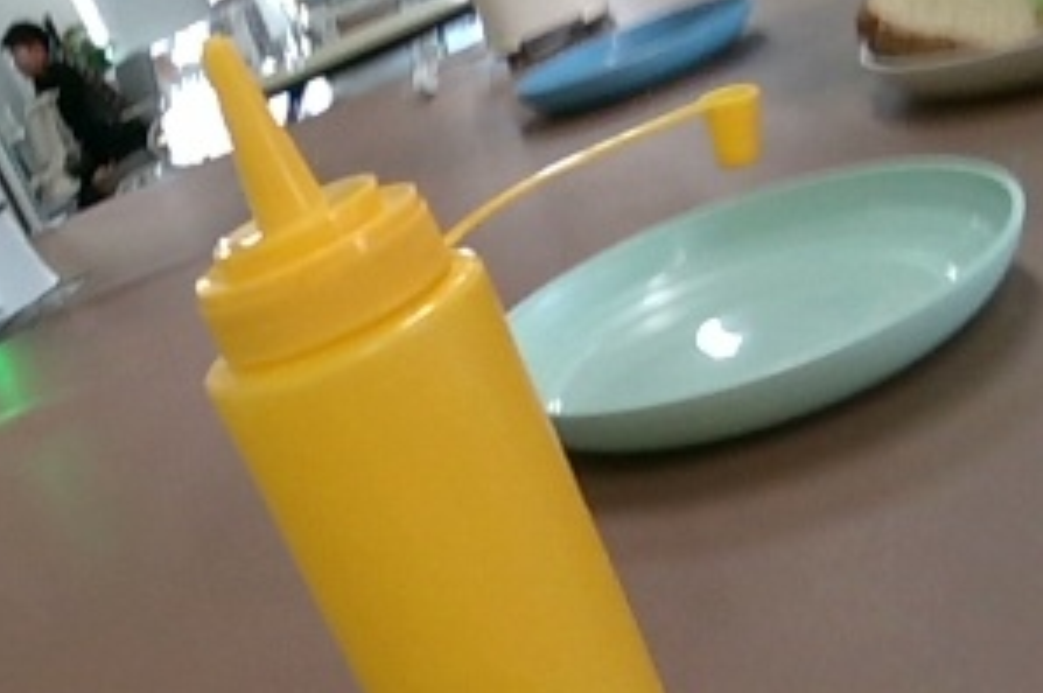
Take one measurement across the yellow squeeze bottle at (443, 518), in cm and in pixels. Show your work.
Actual size: about 4.6 cm
Edges: (308, 587), (564, 458)
Apparent size = sqrt((564 - 308)^2 + (587 - 458)^2) = 287 px
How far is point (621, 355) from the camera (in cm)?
51.8
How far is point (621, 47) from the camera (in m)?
1.121
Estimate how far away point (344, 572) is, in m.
0.210
